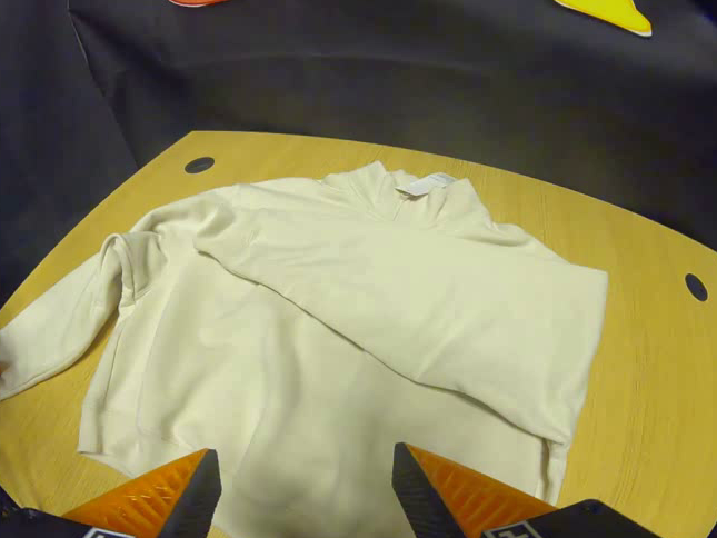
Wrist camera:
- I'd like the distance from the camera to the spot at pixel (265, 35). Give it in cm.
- 46.7 cm
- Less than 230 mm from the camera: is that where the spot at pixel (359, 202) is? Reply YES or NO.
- NO
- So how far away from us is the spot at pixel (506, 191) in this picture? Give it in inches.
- 19.8 in
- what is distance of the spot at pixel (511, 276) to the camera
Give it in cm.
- 36.1 cm
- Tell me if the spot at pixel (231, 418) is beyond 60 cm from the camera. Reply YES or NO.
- NO
